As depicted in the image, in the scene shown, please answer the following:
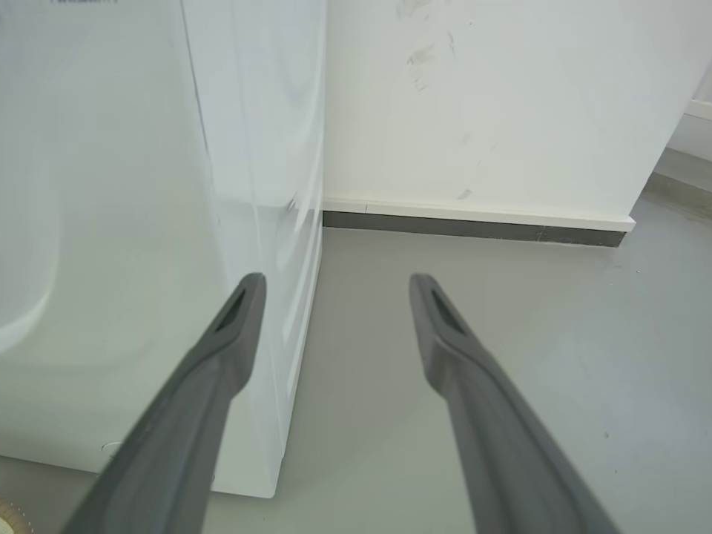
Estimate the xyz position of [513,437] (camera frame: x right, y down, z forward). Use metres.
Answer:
(0.028, 0.030, 0.066)

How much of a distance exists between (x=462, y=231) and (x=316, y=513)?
0.64 m

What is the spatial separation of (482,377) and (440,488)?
443mm

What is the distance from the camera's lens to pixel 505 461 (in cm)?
6.4

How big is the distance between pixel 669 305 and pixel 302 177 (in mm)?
752

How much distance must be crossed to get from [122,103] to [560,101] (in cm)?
76.7

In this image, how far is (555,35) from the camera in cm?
62.9

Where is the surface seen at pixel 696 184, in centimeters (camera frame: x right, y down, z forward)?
(94.8, -23.1, 104.1)

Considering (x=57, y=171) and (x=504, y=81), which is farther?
(x=504, y=81)

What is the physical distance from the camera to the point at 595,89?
67.6 cm

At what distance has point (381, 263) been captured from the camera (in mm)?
783

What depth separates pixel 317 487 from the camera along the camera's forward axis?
43.3 centimetres

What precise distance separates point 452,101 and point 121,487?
30.09 inches

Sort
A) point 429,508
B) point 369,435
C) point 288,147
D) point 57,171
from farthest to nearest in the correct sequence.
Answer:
point 369,435 > point 429,508 > point 288,147 > point 57,171

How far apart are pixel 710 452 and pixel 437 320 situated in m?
0.65

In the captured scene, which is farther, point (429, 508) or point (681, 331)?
point (681, 331)

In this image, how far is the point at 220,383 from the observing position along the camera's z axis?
0.252 feet

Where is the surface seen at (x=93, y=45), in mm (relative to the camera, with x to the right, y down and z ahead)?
(-94, -79, 120)

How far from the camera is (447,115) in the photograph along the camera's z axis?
0.71 m

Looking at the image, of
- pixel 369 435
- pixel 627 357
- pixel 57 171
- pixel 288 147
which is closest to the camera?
pixel 57 171

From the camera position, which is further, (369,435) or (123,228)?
(369,435)

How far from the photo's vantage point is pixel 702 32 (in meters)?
0.61

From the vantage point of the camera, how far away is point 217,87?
0.501ft
